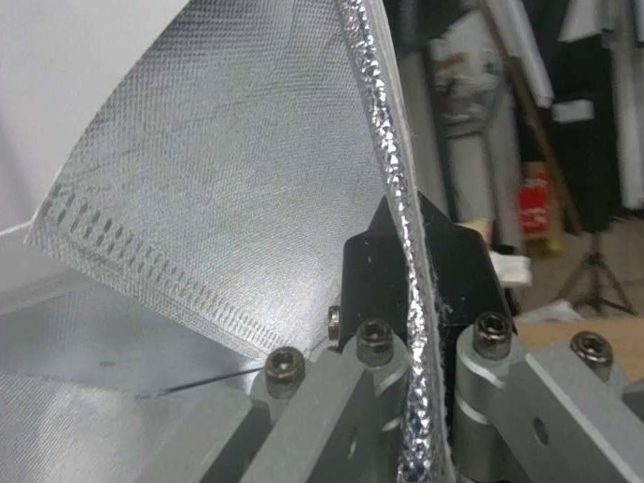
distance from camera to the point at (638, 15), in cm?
It's roughly 205.1cm from the lens.

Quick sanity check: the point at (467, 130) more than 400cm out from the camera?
no

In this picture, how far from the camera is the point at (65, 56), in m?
The camera is 0.987m from the point at (65, 56).

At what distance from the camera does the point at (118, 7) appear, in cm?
It's roughly 87.9cm from the lens.

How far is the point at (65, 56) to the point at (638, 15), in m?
Close to 2.399m.

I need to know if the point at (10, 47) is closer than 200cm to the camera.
yes

